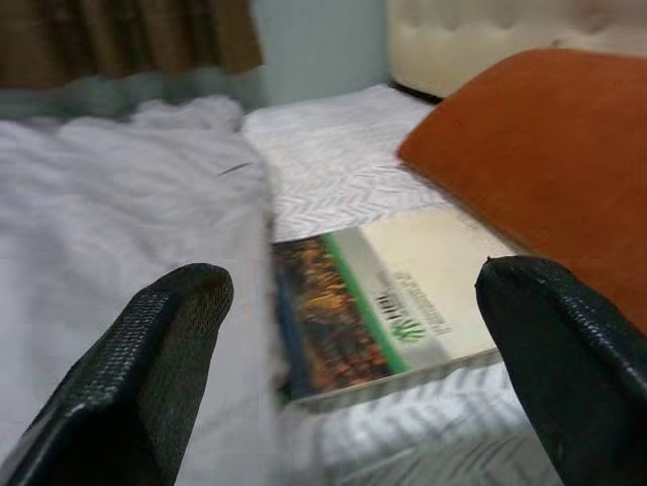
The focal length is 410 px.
the point at (288, 135) z distance from camera: 81.7 cm
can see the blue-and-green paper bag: False
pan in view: False
the point at (167, 421) ↔ the book at pixel (385, 315) distance: 27.8 cm
the point at (165, 183) depth: 58.2 cm
